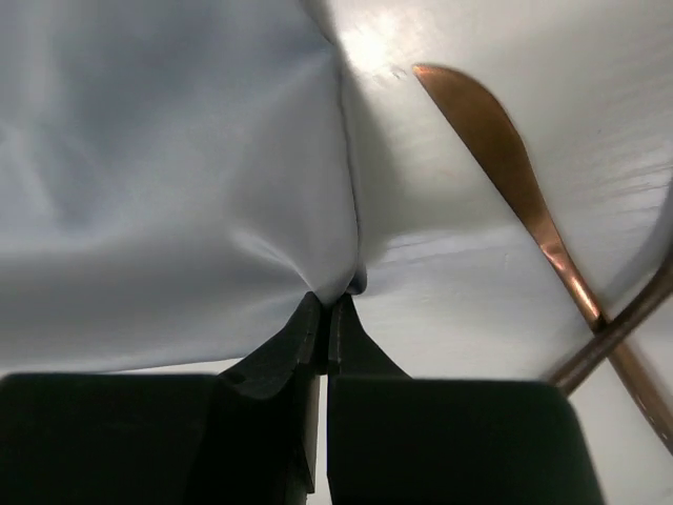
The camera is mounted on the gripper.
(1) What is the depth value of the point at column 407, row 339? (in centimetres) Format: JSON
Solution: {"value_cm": 17.9}
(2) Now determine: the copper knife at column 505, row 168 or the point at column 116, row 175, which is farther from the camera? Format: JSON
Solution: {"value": "point at column 116, row 175"}
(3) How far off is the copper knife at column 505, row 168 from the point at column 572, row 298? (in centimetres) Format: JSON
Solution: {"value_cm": 5.3}
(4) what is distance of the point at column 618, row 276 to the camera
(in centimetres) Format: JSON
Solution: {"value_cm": 13.2}
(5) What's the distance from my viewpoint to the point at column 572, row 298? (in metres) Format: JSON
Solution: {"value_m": 0.141}
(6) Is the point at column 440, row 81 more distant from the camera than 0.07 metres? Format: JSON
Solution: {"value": true}
